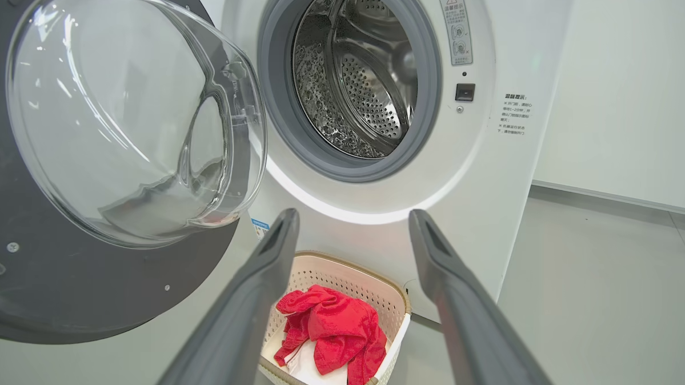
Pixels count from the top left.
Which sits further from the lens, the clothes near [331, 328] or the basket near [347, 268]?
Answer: I'd go with the basket.
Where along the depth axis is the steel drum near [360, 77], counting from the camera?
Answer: Roughly 83.1 centimetres from the viewpoint.
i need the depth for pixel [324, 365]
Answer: 44.9 centimetres.
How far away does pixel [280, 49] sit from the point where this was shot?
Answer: Depth: 51.4 centimetres.
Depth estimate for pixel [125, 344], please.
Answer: 57.9 centimetres from the camera.
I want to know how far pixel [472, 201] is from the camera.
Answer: Roughly 39.5 centimetres.
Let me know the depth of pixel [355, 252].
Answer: I'd say 56.9 centimetres.
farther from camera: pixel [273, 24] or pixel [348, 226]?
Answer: Pixel [348, 226] is further.
